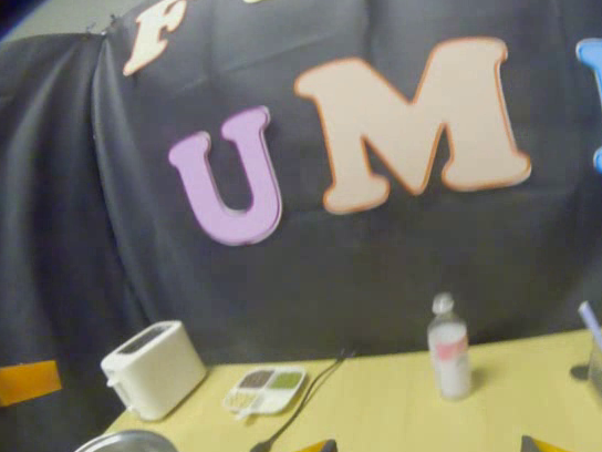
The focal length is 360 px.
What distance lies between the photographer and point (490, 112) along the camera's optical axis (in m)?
0.536

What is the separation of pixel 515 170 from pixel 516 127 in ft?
0.292

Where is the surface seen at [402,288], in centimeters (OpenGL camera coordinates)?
(19.6, -13.8, -65.9)

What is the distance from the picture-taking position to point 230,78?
0.721 metres

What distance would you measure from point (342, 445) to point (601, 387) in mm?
396

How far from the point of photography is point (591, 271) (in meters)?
0.496

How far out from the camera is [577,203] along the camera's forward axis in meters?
0.495

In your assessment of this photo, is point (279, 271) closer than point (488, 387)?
No

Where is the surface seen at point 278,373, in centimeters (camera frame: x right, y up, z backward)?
(-6.1, -32.4, -65.7)

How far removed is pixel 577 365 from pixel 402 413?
1.046 ft

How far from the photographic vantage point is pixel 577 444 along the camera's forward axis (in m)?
0.250

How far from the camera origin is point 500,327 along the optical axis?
59.2cm

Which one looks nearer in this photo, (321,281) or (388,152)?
(388,152)

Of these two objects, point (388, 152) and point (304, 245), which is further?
point (304, 245)

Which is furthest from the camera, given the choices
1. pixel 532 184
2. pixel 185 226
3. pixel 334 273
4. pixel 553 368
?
pixel 185 226

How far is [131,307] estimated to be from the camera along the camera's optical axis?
87.6 cm

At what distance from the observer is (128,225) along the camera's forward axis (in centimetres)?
87.5

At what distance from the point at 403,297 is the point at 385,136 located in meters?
0.353

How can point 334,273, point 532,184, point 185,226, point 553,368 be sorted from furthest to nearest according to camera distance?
point 185,226 > point 334,273 > point 532,184 > point 553,368

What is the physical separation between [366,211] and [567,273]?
0.409 metres

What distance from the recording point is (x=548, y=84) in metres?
0.487

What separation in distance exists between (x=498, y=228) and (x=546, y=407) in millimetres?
364

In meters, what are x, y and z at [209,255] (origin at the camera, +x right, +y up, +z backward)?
(-0.212, -0.066, -0.802)
